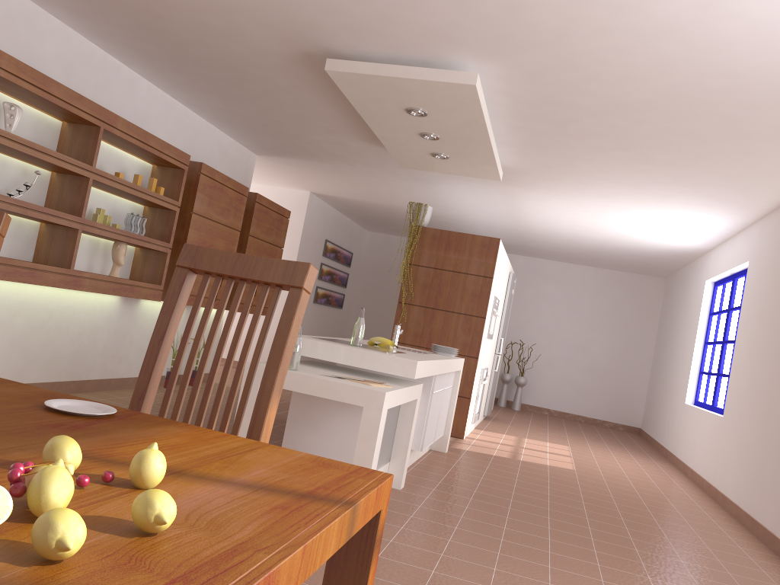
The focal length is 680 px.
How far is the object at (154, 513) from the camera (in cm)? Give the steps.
Edges: (131, 510), (176, 510)
Physical size ≈ 4.2 cm
Apparent size = 176 − 131 = 45 px
Distance = focal length × physical size / apparent size = 680 × 4.2 / 45 = 63.5 cm
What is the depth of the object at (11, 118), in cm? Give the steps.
Edges: (10, 102), (12, 132)
Physical size ≈ 17.4 cm
Apparent size = √((12 − 10)² + (132 − 102)²) = 30 px
Distance = focal length × physical size / apparent size = 680 × 17.4 / 30 = 394.4 cm
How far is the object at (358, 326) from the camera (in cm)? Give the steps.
Edges: (364, 307), (355, 346)
Physical size ≈ 23.6 cm
Apparent size = √((364 − 355)² + (346 − 307)²) = 40 px
Distance = focal length × physical size / apparent size = 680 × 23.6 / 40 = 401.2 cm
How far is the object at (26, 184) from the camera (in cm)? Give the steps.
Edges: (10, 197), (40, 173)
Physical size ≈ 23.4 cm
Apparent size = √((40 − 10)² + (197 − 173)²) = 38 px
Distance = focal length × physical size / apparent size = 680 × 23.4 / 38 = 418.7 cm
